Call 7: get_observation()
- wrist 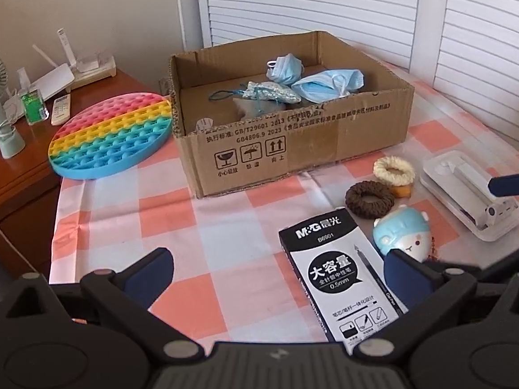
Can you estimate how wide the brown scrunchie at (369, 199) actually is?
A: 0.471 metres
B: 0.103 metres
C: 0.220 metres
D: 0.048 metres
D

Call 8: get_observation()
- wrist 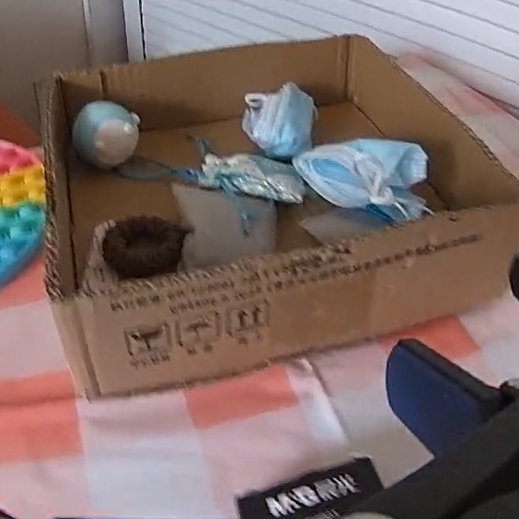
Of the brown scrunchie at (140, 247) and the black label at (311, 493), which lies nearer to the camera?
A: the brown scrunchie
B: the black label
B

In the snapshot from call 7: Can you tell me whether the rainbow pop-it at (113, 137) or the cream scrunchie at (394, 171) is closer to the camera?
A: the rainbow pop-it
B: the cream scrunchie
B

